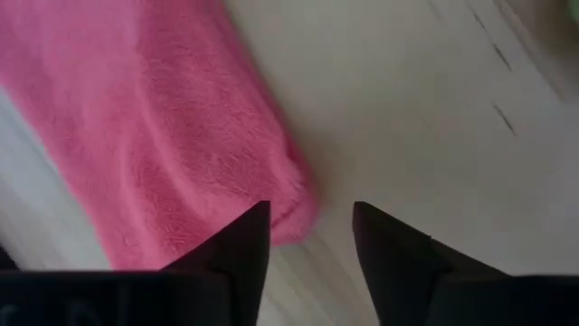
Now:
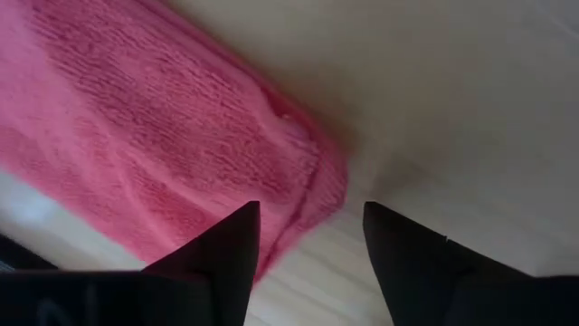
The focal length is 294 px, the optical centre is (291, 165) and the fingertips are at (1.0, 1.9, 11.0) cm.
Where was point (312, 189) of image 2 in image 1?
[288, 218]
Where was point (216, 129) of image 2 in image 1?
[234, 146]
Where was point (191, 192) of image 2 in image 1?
[188, 183]
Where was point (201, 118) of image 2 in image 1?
[226, 133]
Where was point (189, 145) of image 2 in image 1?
[206, 147]
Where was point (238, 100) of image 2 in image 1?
[262, 134]
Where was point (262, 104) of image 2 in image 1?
[279, 144]
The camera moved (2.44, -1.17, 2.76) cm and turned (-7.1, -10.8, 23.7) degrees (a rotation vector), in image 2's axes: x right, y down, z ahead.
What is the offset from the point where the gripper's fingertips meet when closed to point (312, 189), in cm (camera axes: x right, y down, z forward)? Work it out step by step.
In image 1: (288, 218)
Lens distortion: small
Corrected for the turn = (288, 218) rotated by (7.1, 10.8, -23.7) degrees = (357, 168)
Parallax in x = 357 - 312 = 45 px
Pixels from centre = 357 - 291 = 66 px
Depth = (focal length × move right - pixels from centre × move ahead) / parallax = (294 × 2.44 - 66 × 2.76) / 45 = (717.36 - 182.16) / 45 = 535.2 / 45 = 11.9 cm
Right of the camera = (x - centre x) × depth / focal length = (312 - 291) × 11.9 / 294 = 0.8 cm
Down from the camera = (y - centre y) × depth / focal length = (189 - 165) × 11.9 / 294 = 1.0 cm
From the fingertips = (right, down, depth) - fingertips = (0.8, 1.0, 11.9) - (1.0, 1.9, 11.0) = (-0.2, -0.9, 0.9) cm
Would the fingertips close on that exact spot? maybe
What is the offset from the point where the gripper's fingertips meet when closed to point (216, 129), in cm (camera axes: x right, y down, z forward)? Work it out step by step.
In image 1: (234, 146)
Lens distortion: small
Corrected for the turn = (234, 146) rotated by (7.1, 10.8, -23.7) degrees = (278, 124)
Parallax in x = 278 - 216 = 62 px
Pixels from centre = 278 - 291 = -13 px
Depth = (focal length × move right - pixels from centre × move ahead) / parallax = (294 × 2.44 - (-13) × 2.76) / 62 = (717.36 - (-35.88)) / 62 = 753.24 / 62 = 12.1 cm
Right of the camera = (x - centre x) × depth / focal length = (216 - 291) × 12.1 / 294 = -3.1 cm
Down from the camera = (y - centre y) × depth / focal length = (129 - 165) × 12.1 / 294 = -1.5 cm
From the fingertips = (right, down, depth) - fingertips = (-3.1, -1.5, 12.1) - (1.0, 1.9, 11.0) = (-4.1, -3.4, 1.1) cm
Would the fingertips close on that exact spot? no
